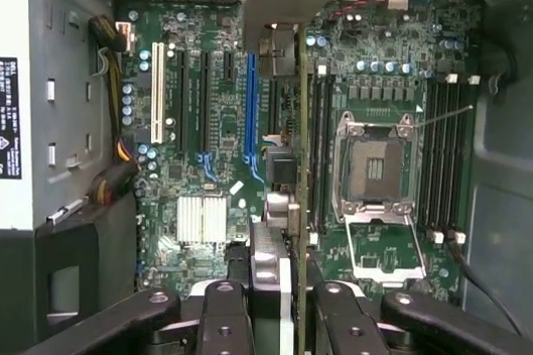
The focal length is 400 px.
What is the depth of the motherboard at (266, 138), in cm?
36.3
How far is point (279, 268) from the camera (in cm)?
11.9
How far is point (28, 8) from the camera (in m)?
0.204
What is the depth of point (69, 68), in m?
0.257
